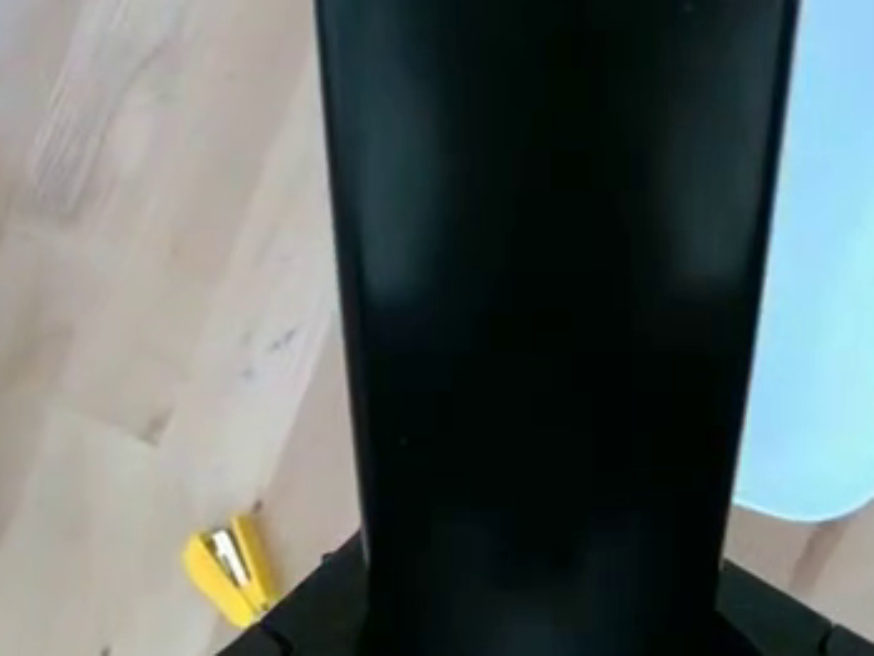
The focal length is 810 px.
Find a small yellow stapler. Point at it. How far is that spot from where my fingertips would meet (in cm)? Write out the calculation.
Where the fingertips would meet: at (512, 550), depth ≈ 11.0 cm
Small yellow stapler: at (226, 567), depth ≈ 29.2 cm
Forward = object depth - fingertip depth = 29.2 - 11.0 = 18.2 cm
Right of the fingertips ≈ -8.6 cm
Down from the fingertips ≈ 3.8 cm
Total distance = √(forward² + right² + down²) = √(18.2² + (-8.6)² + 3.8²) = 20.5 cm
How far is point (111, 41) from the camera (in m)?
0.316
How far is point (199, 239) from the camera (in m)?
0.310
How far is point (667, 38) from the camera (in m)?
0.051
